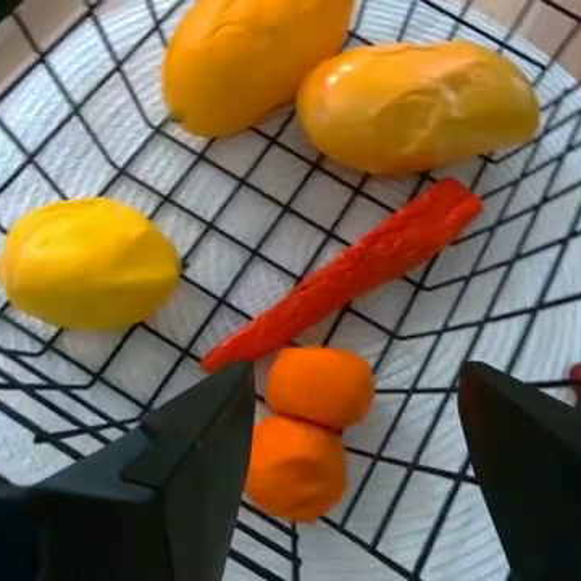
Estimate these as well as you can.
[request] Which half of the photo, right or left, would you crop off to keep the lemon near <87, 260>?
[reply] Right.
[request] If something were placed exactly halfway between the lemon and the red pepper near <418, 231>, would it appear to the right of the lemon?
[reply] Yes.
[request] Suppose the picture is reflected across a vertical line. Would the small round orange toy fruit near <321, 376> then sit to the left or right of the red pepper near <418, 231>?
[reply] Right.
